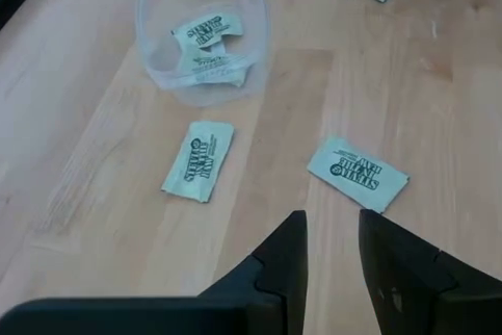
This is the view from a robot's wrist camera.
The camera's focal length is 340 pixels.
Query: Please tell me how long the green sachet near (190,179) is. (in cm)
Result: 5.9 cm
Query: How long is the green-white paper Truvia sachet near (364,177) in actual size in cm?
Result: 5.9 cm
